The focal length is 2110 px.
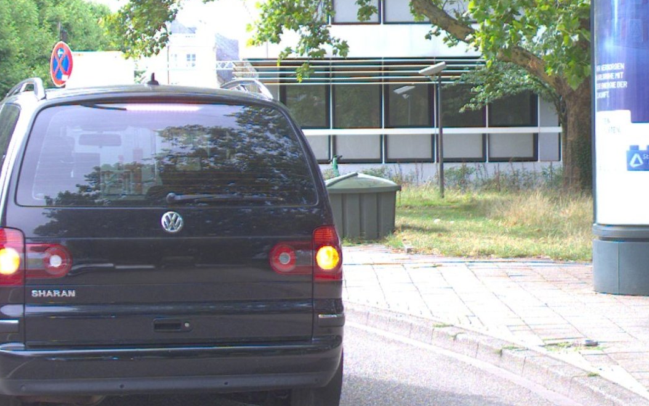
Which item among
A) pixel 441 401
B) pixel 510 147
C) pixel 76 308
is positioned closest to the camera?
pixel 76 308

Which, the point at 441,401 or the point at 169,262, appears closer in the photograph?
the point at 169,262

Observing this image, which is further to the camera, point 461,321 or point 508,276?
point 508,276

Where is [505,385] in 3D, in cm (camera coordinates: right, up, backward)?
(107, -108, -1252)

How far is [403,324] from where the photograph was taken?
15.9 m

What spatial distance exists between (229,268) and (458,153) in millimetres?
47942

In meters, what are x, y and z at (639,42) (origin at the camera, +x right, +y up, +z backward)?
(2.55, 1.28, -16.97)

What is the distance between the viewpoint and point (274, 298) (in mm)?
9078

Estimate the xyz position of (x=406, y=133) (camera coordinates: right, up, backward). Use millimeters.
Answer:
(2194, 1862, -56728)

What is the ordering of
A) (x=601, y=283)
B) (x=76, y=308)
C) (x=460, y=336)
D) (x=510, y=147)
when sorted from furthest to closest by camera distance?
1. (x=510, y=147)
2. (x=601, y=283)
3. (x=460, y=336)
4. (x=76, y=308)

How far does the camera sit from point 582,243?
2451 centimetres

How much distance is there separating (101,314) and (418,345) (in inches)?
239

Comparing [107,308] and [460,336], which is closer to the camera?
[107,308]

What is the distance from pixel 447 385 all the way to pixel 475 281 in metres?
6.44

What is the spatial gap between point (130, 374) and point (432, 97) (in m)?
52.3

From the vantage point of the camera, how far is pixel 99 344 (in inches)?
353

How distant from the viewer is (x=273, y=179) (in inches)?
367

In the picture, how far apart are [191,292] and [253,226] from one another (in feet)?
1.32

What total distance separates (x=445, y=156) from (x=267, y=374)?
1884 inches

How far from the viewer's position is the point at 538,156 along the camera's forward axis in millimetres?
56906

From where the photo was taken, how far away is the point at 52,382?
8.82 metres

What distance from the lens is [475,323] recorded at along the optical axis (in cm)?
1508

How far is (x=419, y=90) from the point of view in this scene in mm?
61001
